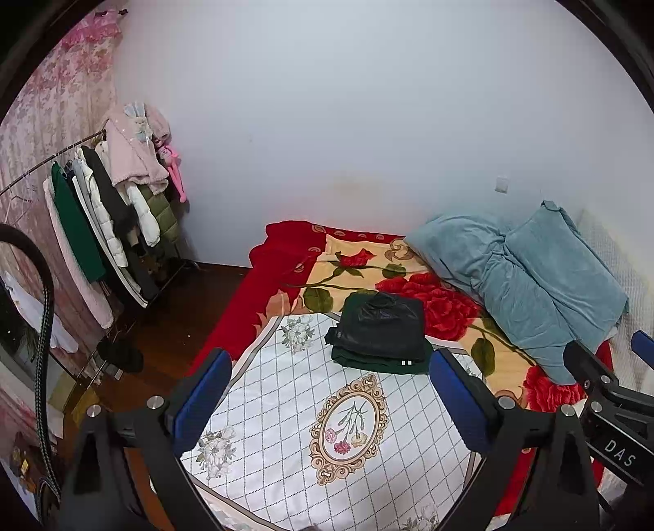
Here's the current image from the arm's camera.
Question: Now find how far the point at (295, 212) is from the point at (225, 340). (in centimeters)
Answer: 87.9

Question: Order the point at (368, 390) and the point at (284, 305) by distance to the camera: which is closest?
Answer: point at (368, 390)

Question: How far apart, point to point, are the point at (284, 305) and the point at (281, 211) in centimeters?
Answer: 68.9

